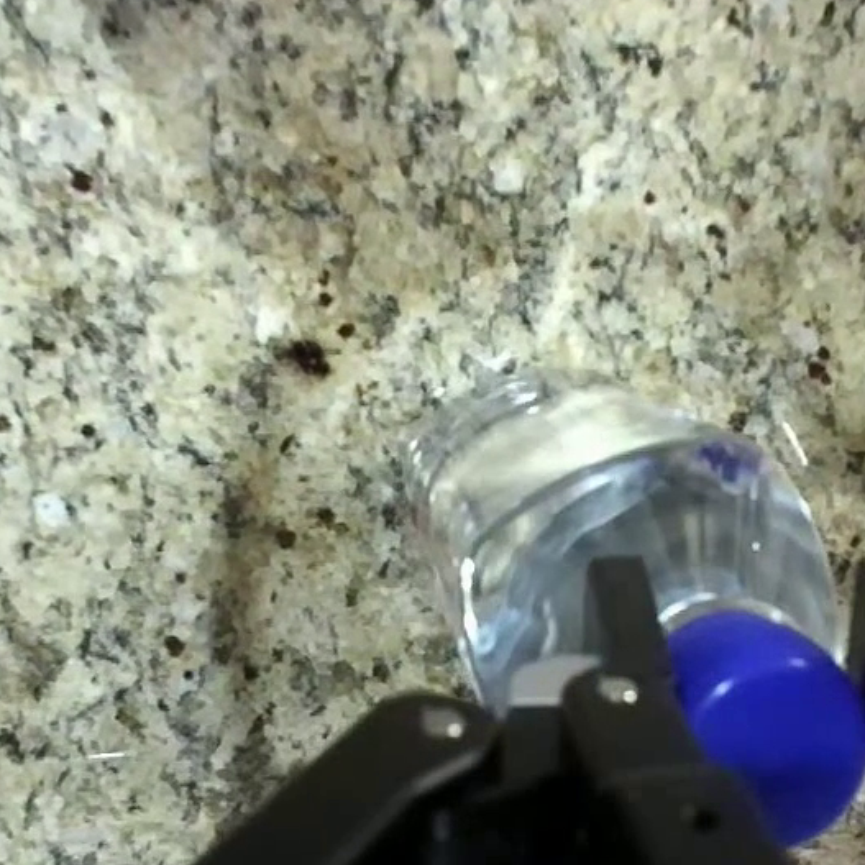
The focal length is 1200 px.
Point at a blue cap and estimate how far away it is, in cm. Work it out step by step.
Pixel: (767, 693)
Edge pixels: (696, 619), (849, 799)
Span in pixels = √((849 - 696)² + (799 - 619)²) = 236 px
Physical span ≈ 3.1 cm
Depth = focal length × physical span / span in pixels = 1200 × 3.1 / 236 = 15.8 cm
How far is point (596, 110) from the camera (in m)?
0.31
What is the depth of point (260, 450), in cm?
31.4
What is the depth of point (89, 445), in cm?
30.6
